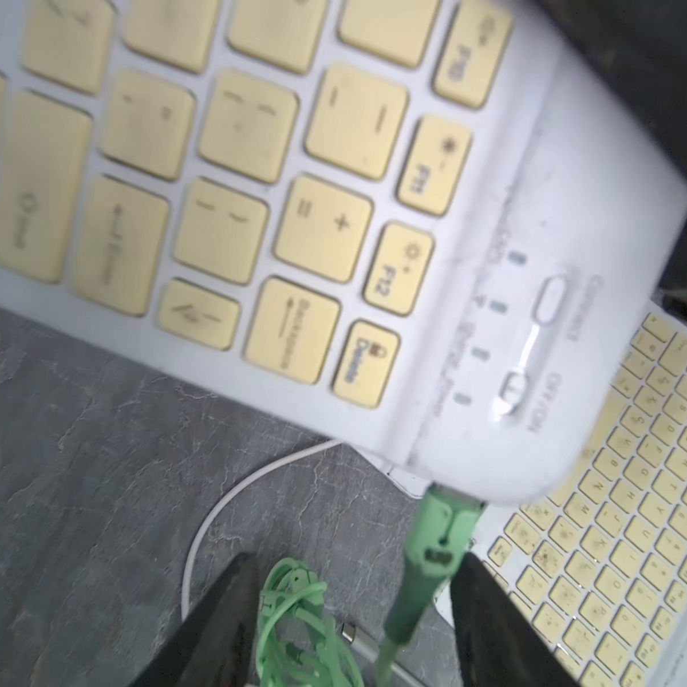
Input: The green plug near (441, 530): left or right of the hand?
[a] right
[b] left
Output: a
